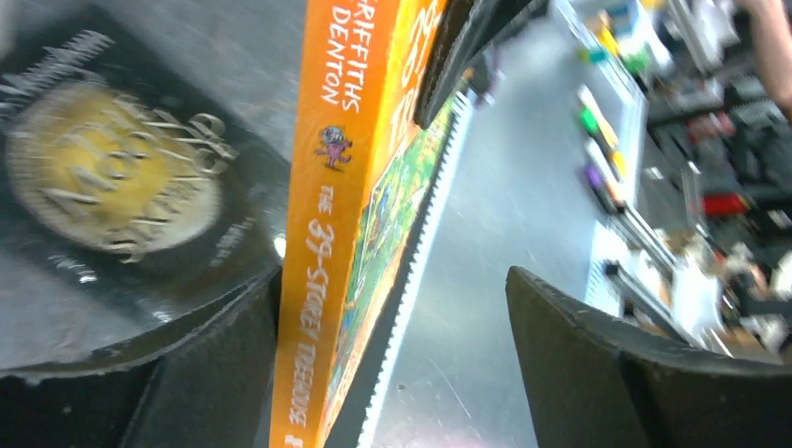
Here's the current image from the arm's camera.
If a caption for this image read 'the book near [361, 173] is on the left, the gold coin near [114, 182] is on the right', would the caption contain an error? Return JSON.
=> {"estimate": "yes"}
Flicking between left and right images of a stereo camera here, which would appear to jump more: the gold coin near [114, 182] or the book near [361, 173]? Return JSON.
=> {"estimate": "the book"}
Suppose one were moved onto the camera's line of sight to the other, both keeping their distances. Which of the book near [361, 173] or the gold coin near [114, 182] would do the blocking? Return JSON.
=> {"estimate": "the book"}
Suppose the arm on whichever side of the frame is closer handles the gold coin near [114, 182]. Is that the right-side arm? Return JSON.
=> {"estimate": "no"}
